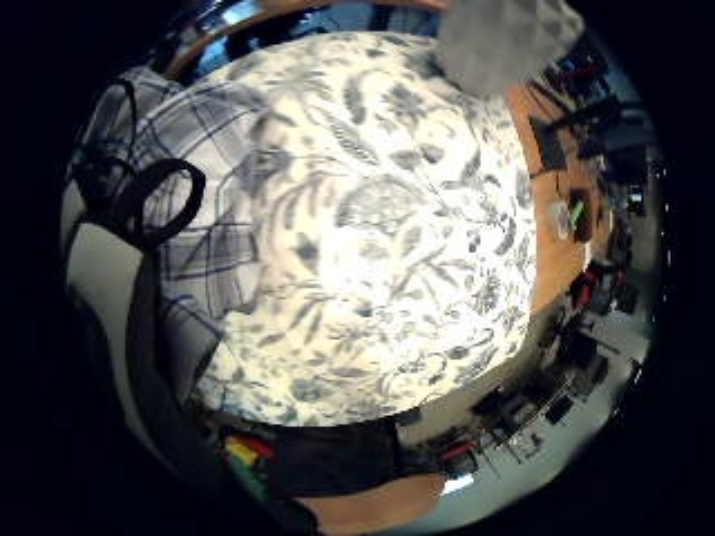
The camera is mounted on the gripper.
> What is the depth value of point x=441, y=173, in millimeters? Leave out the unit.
279
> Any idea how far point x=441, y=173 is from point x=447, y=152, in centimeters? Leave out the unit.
4.6
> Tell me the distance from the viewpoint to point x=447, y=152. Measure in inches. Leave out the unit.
10.9
